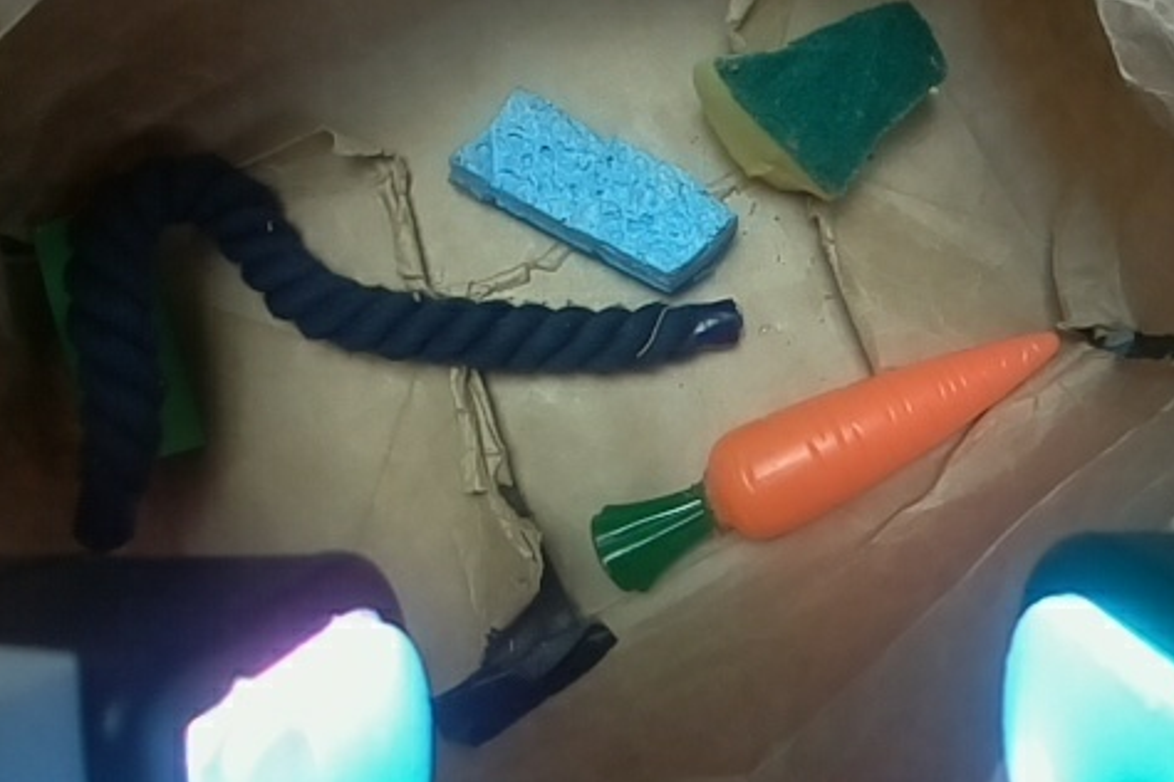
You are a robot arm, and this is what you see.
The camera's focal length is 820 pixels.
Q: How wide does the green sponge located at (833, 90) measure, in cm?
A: My estimate is 3.5 centimetres.
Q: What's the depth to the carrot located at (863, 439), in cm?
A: About 20.4 centimetres from the camera.
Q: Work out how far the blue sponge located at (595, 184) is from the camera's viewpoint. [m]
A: It's 0.206 metres away.
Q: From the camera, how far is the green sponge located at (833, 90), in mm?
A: Roughly 194 millimetres from the viewpoint.
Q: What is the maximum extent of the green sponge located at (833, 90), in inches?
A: Around 2.3 inches, longest side.
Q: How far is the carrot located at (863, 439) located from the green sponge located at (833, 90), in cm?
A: Around 8.6 centimetres.
